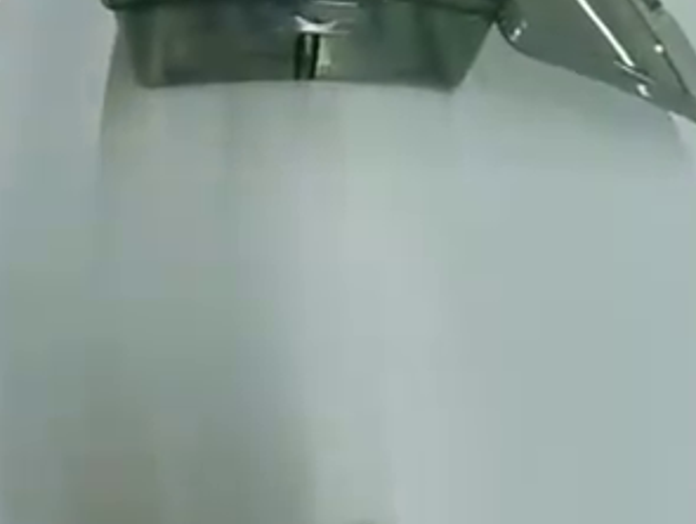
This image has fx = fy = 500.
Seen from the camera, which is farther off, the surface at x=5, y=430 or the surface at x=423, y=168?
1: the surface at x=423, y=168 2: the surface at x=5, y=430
1

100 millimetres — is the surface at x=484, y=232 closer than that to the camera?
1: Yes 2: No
2

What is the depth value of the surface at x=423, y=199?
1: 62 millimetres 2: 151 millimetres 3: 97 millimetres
2

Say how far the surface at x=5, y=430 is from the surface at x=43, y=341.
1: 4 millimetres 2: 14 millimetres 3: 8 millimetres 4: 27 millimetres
4

